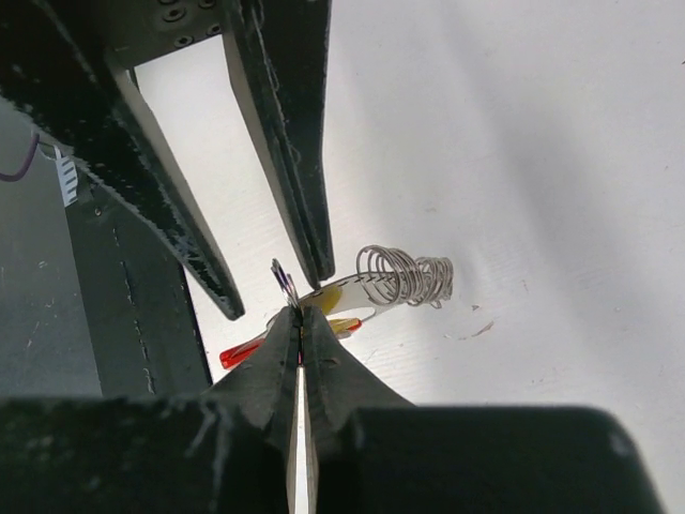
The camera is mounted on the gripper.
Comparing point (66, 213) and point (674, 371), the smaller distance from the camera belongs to point (674, 371).
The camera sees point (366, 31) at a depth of thirty-eight centimetres.
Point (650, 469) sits thirty centimetres from the camera.
